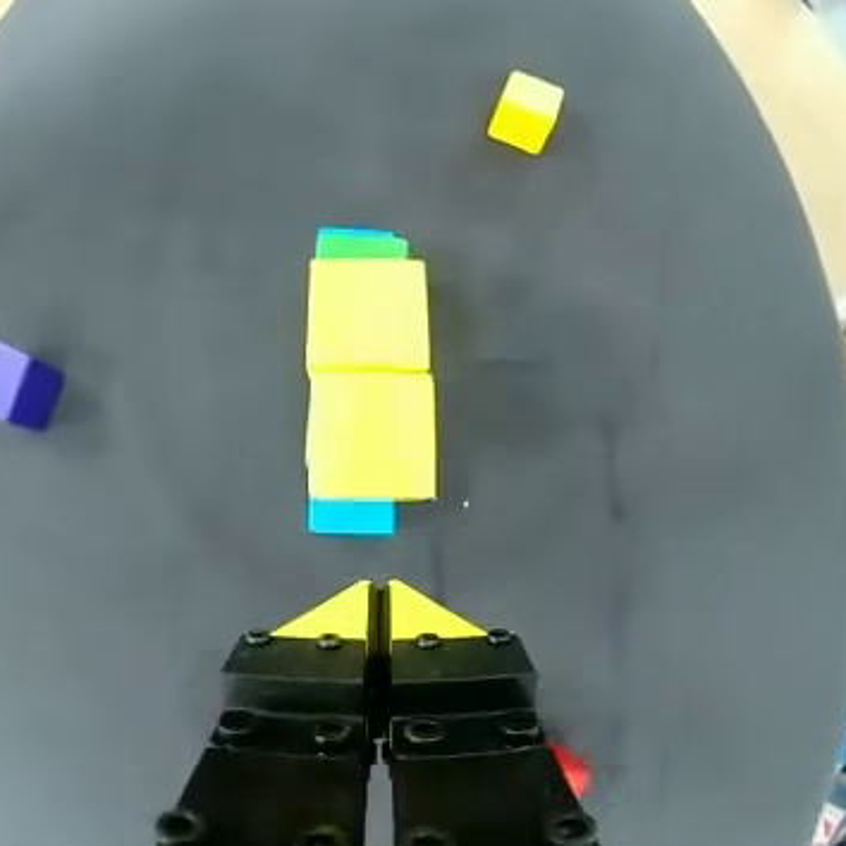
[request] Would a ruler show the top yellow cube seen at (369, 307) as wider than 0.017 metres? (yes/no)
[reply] yes
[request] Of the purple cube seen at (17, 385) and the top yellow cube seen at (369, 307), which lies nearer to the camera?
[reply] The top yellow cube, I think.
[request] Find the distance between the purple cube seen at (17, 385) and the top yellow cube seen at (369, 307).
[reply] ~15.9 centimetres
